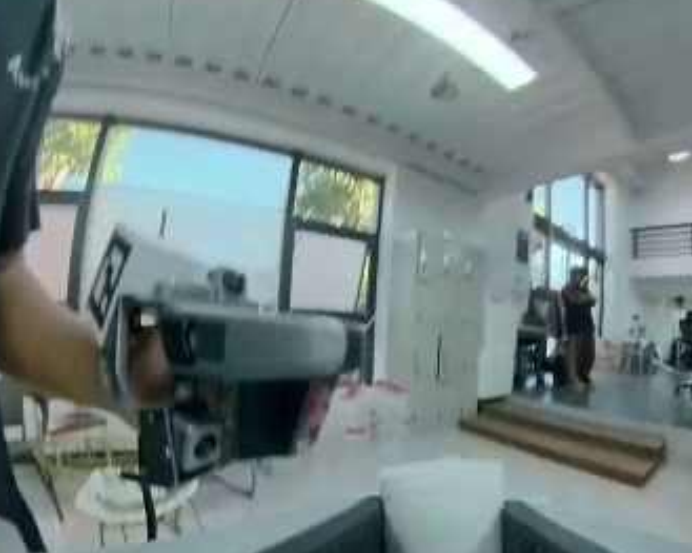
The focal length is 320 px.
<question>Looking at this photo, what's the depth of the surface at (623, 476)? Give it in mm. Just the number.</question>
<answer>1275</answer>
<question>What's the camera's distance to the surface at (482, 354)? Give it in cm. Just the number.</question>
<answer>317.9</answer>
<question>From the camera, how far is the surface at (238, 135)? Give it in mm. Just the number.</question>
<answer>2944</answer>
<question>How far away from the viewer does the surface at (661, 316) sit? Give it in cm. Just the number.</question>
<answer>455.2</answer>
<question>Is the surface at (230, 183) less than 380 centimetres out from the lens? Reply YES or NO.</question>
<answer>YES.</answer>
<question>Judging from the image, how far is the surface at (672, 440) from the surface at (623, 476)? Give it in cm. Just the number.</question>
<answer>83.9</answer>
